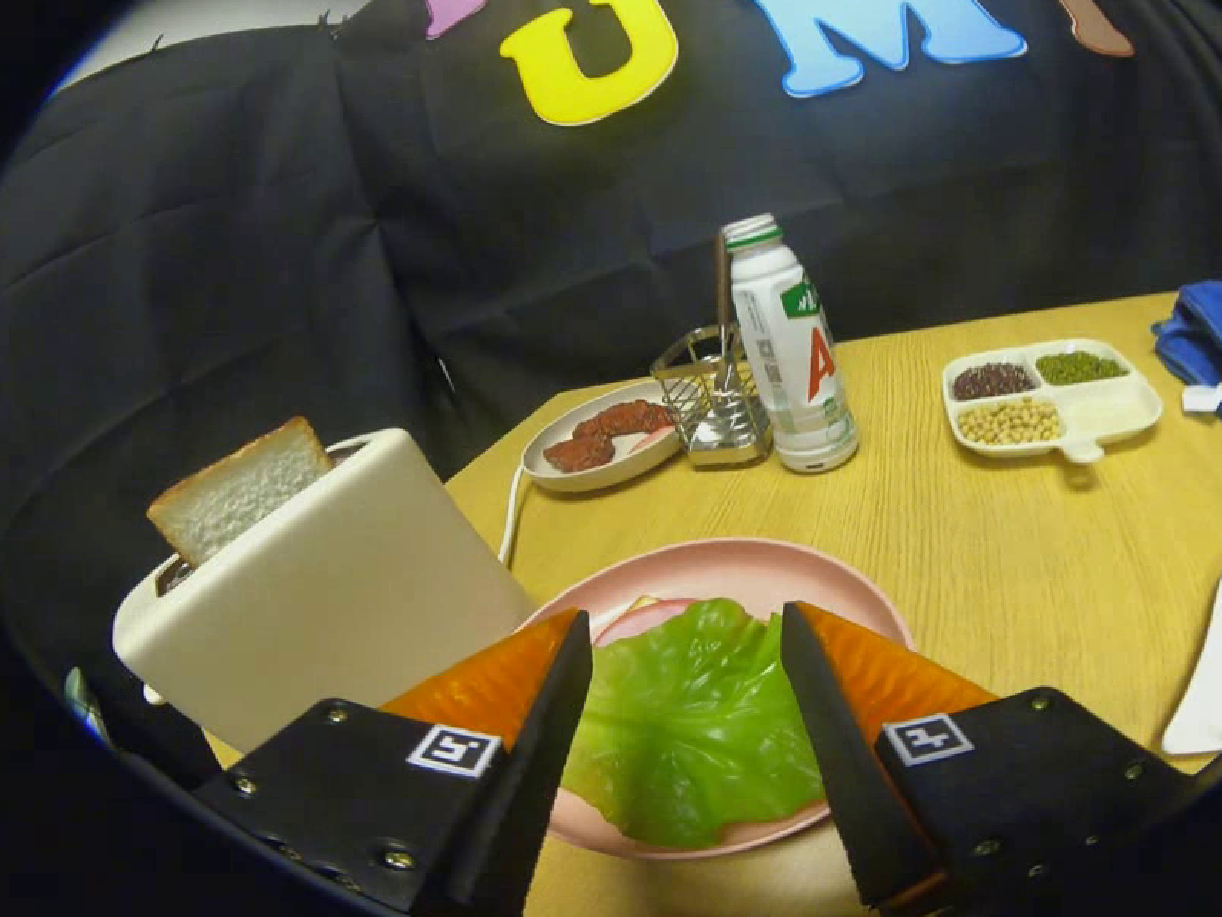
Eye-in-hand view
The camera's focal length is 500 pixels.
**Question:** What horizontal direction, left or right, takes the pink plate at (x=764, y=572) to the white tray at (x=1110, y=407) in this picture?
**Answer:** right

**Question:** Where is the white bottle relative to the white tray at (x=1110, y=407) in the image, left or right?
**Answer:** left

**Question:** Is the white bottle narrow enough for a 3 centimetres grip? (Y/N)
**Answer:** N

